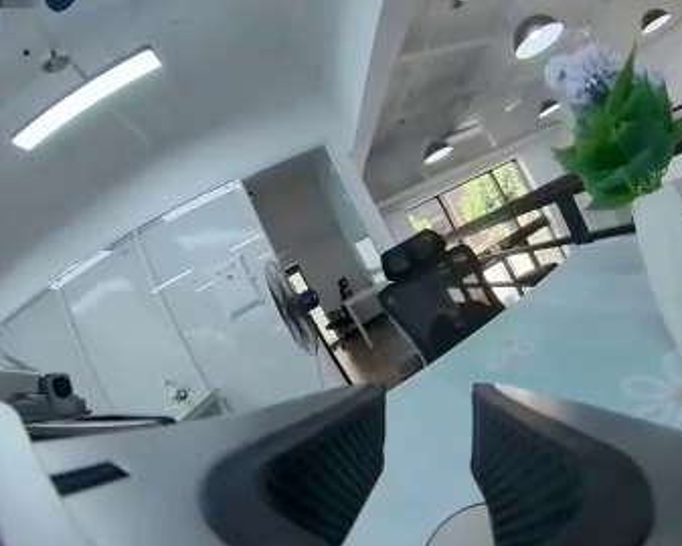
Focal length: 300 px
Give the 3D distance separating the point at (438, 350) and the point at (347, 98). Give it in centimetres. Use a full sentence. The direct distance between the point at (438, 350) and the point at (347, 98) works out to 214.8 cm.
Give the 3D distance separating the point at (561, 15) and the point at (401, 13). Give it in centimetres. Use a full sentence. The direct distance between the point at (561, 15) and the point at (401, 13) works out to 446.0 cm.
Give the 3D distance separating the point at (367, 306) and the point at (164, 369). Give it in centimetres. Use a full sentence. The direct distance between the point at (367, 306) and the point at (164, 369) works out to 290.6 cm.
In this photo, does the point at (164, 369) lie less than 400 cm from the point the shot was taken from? yes
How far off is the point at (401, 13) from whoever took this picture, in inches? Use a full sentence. The z-distance from the camera to the point at (401, 13) is 49.3 in.
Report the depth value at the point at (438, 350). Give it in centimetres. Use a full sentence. From the lens, the point at (438, 350) is about 125.6 cm away.
